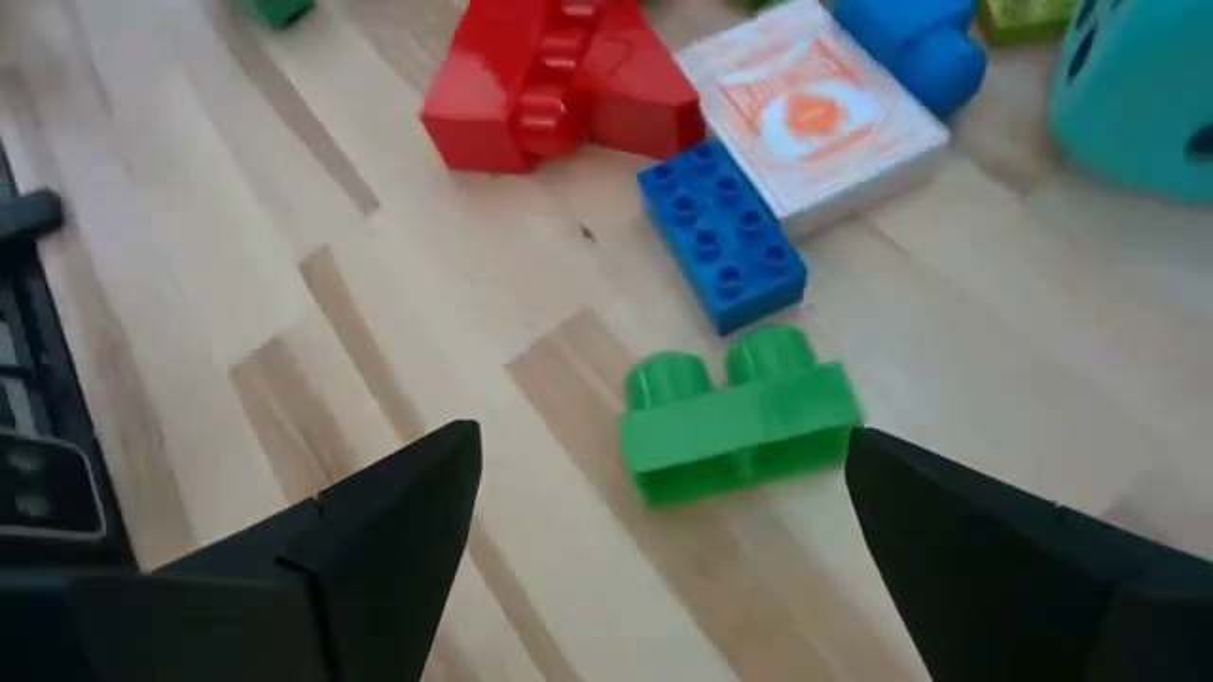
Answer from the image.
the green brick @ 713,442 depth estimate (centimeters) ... 16.4
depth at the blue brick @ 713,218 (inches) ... 8.2
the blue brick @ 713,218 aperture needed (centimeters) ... 3.4
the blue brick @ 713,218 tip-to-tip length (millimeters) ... 66
